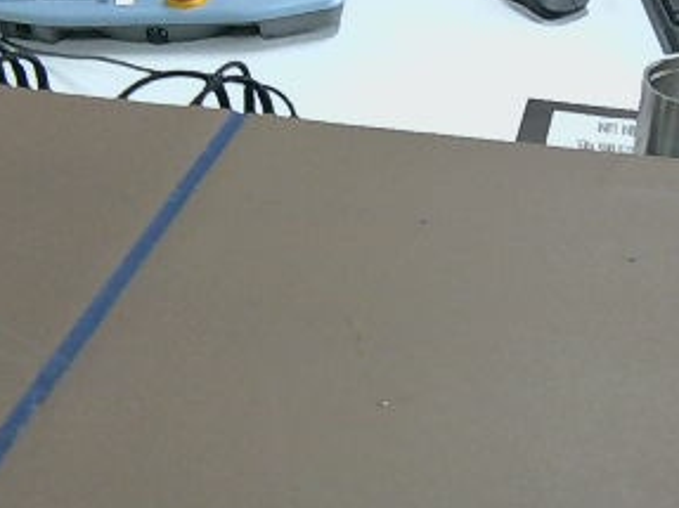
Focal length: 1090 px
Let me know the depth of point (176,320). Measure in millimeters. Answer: 484 millimetres
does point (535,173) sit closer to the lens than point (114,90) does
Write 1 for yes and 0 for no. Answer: 1
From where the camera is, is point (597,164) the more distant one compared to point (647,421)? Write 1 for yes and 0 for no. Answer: 1
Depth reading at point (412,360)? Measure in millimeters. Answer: 454 millimetres
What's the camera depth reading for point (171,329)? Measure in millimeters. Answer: 479 millimetres
